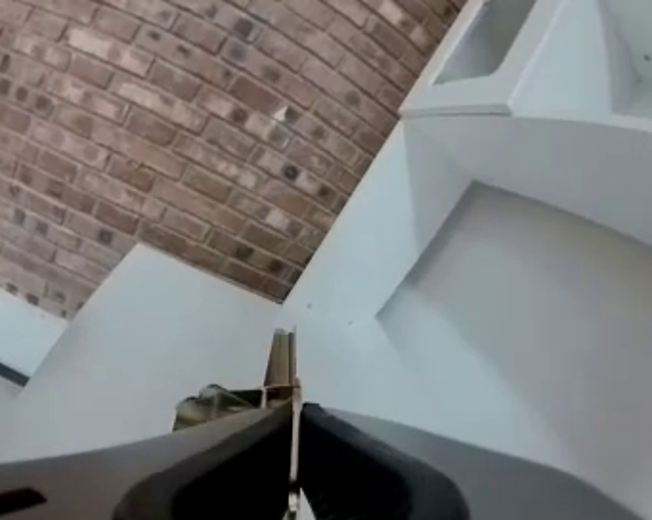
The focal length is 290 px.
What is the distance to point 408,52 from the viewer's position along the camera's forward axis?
24.33 inches

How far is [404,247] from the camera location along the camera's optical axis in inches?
26.81

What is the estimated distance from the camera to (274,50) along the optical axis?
0.549m

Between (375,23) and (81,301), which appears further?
(81,301)

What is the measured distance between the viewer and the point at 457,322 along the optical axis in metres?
0.609

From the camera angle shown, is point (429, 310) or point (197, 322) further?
point (429, 310)

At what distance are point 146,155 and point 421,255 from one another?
72.5 cm

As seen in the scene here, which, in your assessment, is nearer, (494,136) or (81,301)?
(494,136)

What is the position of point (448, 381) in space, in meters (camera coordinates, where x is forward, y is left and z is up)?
(0.567, -0.262, -0.256)

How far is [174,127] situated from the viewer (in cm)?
56.0

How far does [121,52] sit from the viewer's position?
0.456 m

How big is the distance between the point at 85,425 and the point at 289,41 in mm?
749

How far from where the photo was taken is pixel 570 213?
47.0 cm

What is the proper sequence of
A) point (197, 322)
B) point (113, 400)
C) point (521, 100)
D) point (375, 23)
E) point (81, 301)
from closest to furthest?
point (113, 400) < point (521, 100) < point (197, 322) < point (375, 23) < point (81, 301)

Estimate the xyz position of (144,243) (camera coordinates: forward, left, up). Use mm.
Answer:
(647, 456, 42)

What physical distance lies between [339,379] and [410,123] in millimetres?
531

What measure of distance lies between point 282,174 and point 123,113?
1.293 feet

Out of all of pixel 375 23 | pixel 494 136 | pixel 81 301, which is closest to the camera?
pixel 494 136

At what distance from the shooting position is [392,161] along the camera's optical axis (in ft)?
1.913

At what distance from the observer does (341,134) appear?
26.35 inches

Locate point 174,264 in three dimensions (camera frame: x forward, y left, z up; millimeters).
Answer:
(560, 316, -10)

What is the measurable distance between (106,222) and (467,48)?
87.7 cm

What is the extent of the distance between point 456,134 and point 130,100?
2.195 feet
